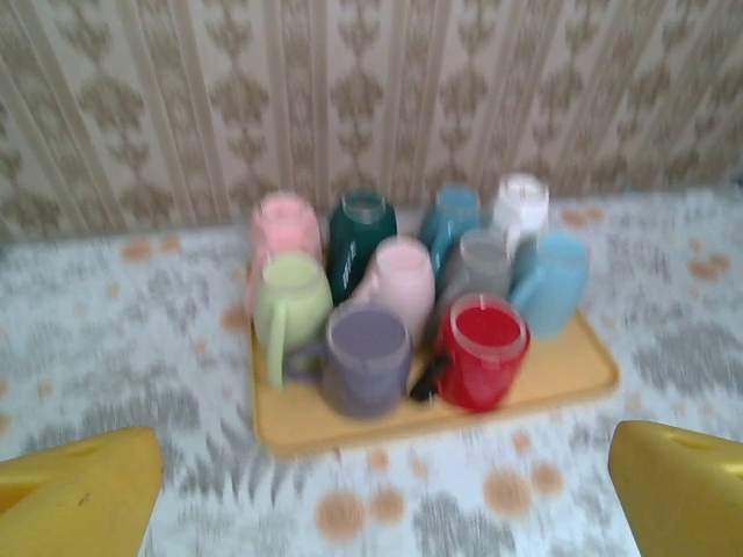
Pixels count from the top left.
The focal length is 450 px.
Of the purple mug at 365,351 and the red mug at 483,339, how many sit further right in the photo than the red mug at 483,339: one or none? none
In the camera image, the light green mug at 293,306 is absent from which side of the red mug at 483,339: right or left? right
